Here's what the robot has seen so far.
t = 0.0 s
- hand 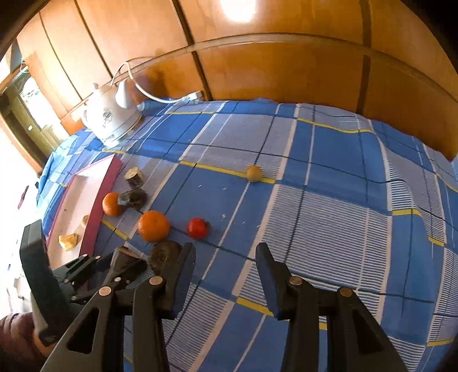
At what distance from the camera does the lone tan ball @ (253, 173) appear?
About 22.9 centimeters.

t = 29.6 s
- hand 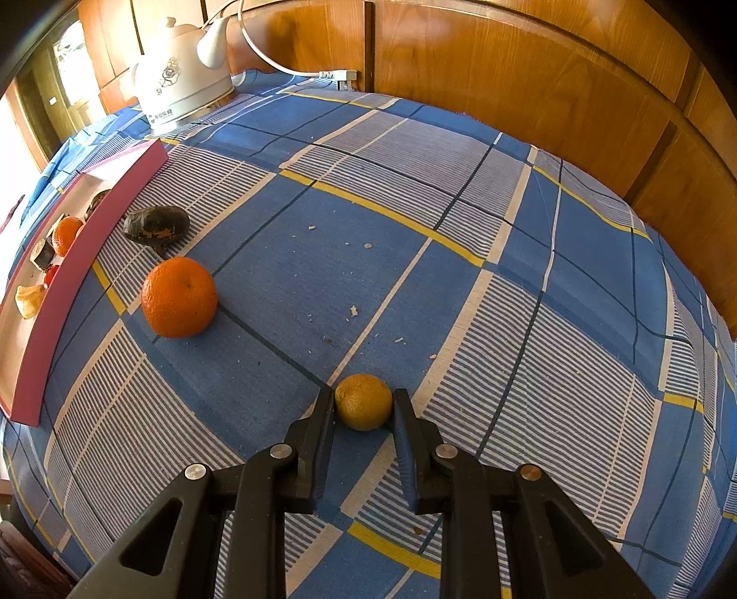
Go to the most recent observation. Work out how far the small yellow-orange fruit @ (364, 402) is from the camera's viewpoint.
It's roughly 10.7 centimeters from the lens.

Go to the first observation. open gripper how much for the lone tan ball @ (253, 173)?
Looks like 2.3 centimeters.

